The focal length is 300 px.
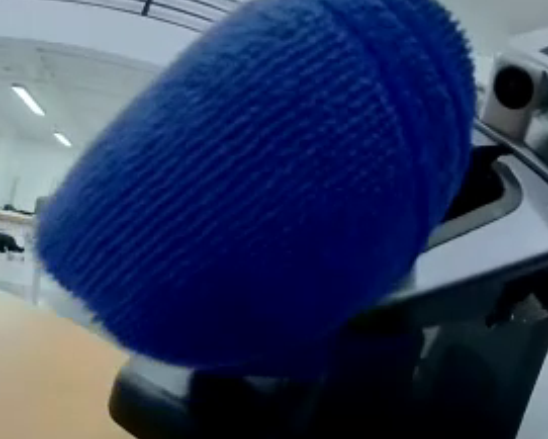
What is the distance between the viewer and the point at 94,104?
4.135 meters

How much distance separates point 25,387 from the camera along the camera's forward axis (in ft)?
0.485

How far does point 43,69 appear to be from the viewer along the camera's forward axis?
9.900 ft

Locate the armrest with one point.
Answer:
[239, 423]

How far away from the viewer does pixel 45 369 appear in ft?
0.594

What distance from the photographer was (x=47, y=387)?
159 mm

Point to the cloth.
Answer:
(267, 183)

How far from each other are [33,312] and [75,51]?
338.2cm

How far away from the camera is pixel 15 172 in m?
4.886

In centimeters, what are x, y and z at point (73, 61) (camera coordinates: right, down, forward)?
(-196.0, -184.5, 285.1)

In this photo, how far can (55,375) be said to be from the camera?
180mm

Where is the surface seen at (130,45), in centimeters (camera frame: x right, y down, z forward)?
(-125.8, -178.1, 276.8)

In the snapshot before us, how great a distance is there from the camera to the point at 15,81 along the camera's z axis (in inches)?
131.82
